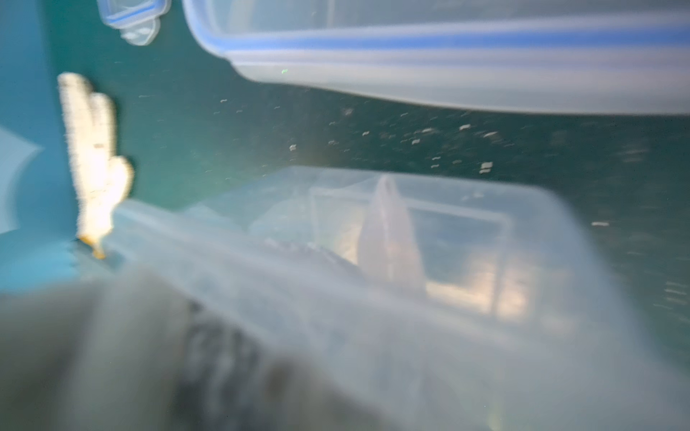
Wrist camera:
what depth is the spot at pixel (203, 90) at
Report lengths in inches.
~8.7 inches
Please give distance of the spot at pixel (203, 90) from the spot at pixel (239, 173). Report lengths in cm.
~7.7 centimetres
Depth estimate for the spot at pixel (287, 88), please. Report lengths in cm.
~18.3 centimetres
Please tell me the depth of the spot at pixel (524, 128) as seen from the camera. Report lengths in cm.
~12.6 centimetres
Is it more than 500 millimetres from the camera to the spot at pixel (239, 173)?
no
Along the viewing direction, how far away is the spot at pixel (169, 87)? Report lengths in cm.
~24.1 centimetres
